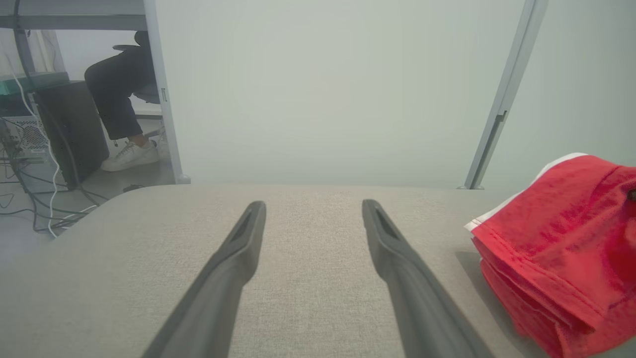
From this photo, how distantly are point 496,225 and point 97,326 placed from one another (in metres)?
0.415

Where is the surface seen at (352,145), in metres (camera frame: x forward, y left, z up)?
(0.780, -0.107, 0.141)

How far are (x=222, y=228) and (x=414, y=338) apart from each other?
0.317 m

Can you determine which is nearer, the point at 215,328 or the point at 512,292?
the point at 215,328

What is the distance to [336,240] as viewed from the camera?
323 mm

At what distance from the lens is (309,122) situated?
29.09 inches

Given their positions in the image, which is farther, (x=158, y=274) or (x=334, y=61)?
(x=334, y=61)

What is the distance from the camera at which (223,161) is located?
0.778 meters

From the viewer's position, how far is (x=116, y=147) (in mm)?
1442

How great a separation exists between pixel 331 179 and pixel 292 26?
0.452 meters

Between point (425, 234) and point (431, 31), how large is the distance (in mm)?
604

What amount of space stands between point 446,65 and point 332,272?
713 mm

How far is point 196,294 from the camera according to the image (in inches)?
2.41

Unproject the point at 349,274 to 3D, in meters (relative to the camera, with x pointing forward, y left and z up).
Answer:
(0.272, -0.034, -0.094)

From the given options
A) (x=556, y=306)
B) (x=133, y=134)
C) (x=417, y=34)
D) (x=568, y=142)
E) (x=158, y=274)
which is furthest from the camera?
(x=133, y=134)

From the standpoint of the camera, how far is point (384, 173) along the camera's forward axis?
82.8cm

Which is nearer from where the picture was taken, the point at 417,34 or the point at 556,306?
the point at 556,306

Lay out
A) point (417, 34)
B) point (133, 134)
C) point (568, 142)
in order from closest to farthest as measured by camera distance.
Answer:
1. point (417, 34)
2. point (568, 142)
3. point (133, 134)

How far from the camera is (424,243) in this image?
0.327 meters

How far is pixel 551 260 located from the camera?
213 millimetres

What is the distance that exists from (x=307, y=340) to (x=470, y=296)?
0.590 feet

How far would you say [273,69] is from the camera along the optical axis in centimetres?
67.0

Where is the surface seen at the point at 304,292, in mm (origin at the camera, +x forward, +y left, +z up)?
(249, 14, -105)
